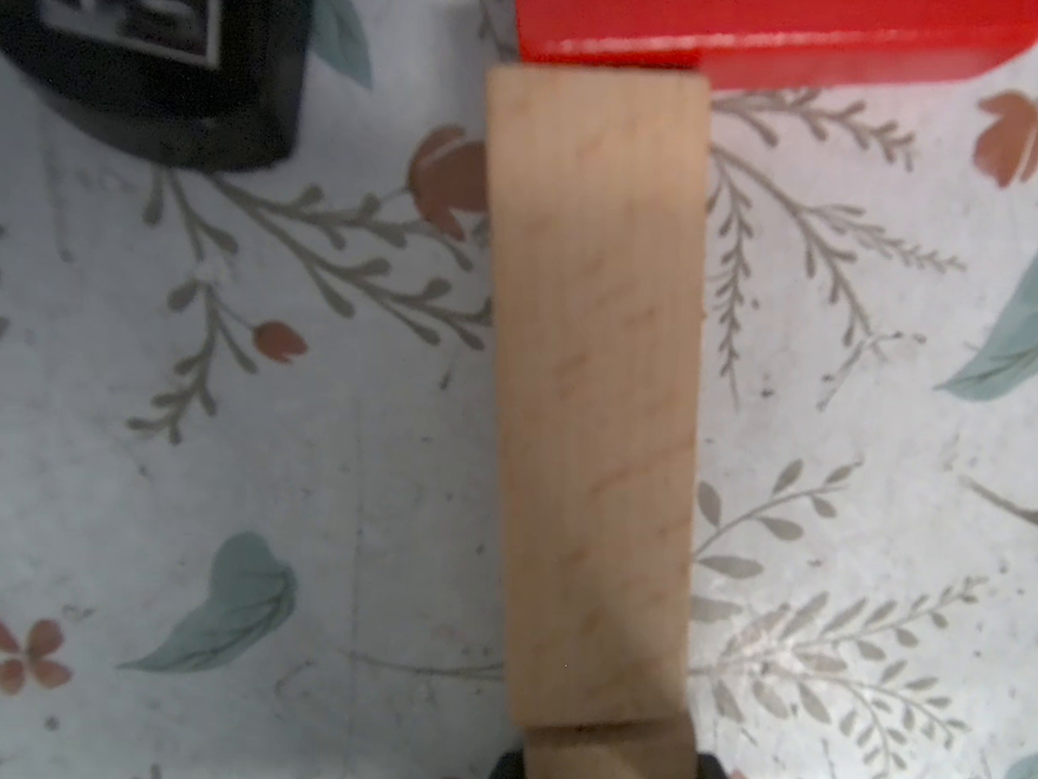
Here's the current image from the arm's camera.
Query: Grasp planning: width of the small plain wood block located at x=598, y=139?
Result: 2.4 cm
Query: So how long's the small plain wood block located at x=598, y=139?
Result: 7.4 cm
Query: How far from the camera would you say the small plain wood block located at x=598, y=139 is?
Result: 6.3 cm
